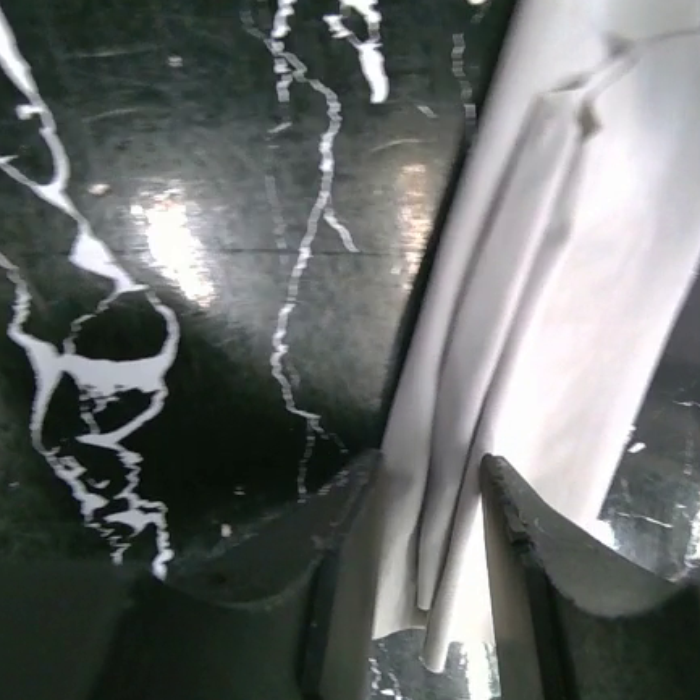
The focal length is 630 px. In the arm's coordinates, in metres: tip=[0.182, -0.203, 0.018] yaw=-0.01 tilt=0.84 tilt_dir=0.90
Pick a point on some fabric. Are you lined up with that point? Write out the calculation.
Fabric: pixel (624, 102)
Where the gripper would land if lowered vertically: (419, 457)
Offset right in the picture ≈ 0.058 m
Offset up in the picture ≈ 0.087 m
Picture right, in the arm's axes = (cos(yaw), sin(yaw)) = (cos(-0.01), sin(-0.01)) = (1.000, -0.010)
Picture up, in the arm's axes = (-sin(yaw), cos(yaw)) = (0.010, 1.000)
Move = offset right · picture right + offset up · picture up = 0.058 · (1.000, -0.010) + 0.087 · (0.010, 1.000) = (0.059, 0.086) m
Goal = tip + move = (0.182, -0.203) + (0.059, 0.086) = (0.241, -0.117) m
Distance to move = √(0.059² + 0.086²) = 0.104 m
Lined up (within 0.02 m)? 0.104 ≥ 0.02, so no
